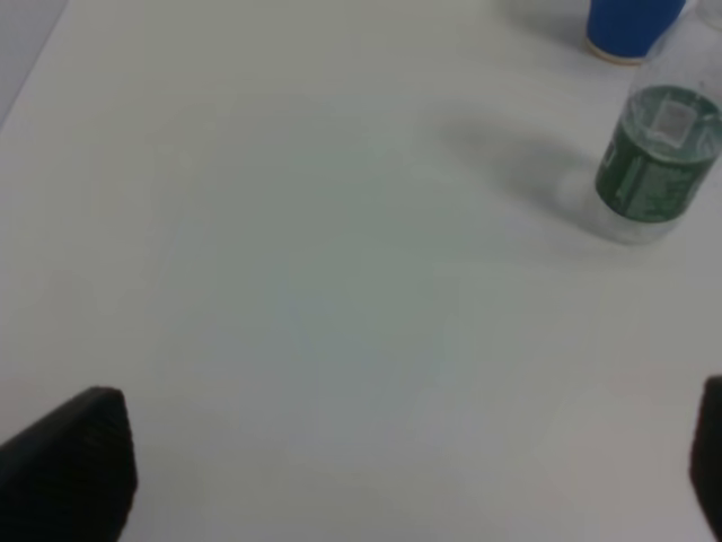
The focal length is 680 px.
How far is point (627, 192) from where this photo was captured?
1.255 ft

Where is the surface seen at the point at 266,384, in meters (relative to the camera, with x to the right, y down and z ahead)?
(-0.051, 0.056, 0.349)

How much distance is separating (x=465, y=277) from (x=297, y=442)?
137 mm

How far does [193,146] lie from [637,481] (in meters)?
0.336

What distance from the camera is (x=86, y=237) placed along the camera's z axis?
1.343ft

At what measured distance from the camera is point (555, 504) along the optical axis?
31.4 cm

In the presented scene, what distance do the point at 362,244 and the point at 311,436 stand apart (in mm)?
126

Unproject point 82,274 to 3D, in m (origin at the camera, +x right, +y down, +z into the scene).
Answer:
(-0.162, 0.000, 0.392)

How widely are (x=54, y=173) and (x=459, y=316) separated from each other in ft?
0.901

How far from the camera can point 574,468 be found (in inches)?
12.78

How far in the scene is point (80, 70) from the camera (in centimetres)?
51.3

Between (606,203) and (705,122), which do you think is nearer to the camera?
(705,122)

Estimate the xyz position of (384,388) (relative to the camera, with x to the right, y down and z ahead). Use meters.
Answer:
(0.008, 0.058, 0.349)

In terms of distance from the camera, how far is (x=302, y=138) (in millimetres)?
470

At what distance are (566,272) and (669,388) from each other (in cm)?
8.5

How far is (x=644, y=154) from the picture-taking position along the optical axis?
1.169ft

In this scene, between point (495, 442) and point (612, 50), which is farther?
point (612, 50)

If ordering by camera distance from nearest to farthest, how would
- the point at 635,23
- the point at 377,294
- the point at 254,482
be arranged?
the point at 254,482
the point at 377,294
the point at 635,23

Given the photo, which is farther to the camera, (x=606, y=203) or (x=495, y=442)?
(x=606, y=203)

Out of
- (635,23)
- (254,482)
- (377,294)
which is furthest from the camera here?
(635,23)

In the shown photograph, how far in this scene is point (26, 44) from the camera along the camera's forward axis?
511mm

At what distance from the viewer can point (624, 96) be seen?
0.507 m

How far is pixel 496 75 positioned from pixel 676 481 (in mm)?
317
